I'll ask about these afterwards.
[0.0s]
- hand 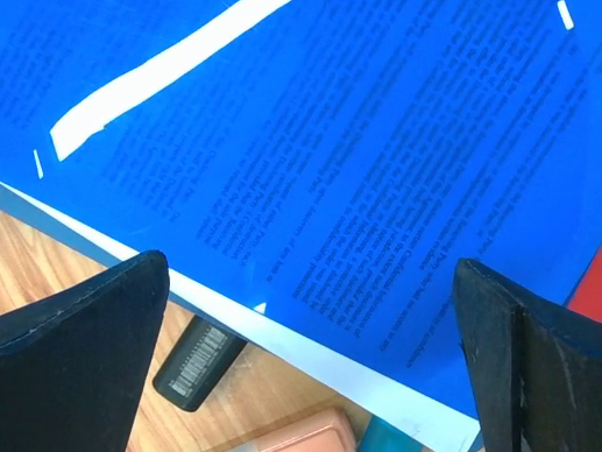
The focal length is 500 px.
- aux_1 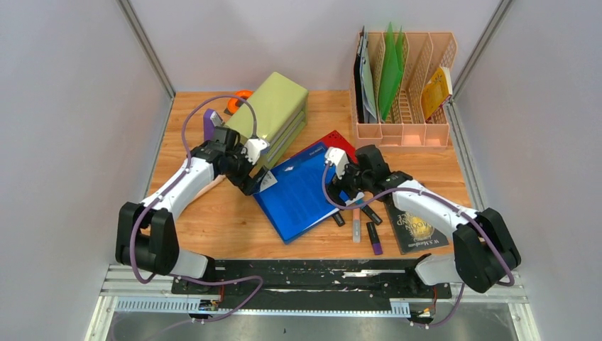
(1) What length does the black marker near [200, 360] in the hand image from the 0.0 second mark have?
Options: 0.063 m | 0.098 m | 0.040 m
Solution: 0.040 m
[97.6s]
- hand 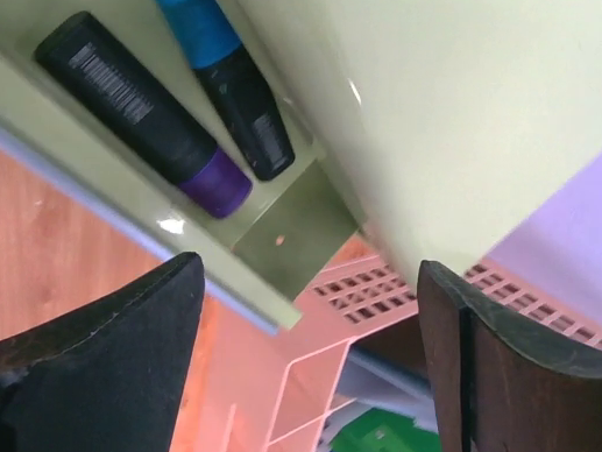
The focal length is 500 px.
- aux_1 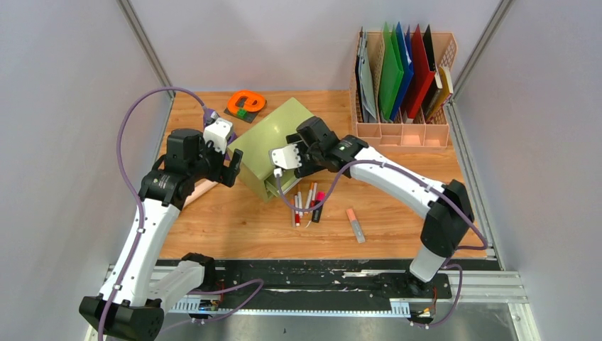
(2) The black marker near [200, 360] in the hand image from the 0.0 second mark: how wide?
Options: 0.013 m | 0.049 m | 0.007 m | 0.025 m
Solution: 0.025 m
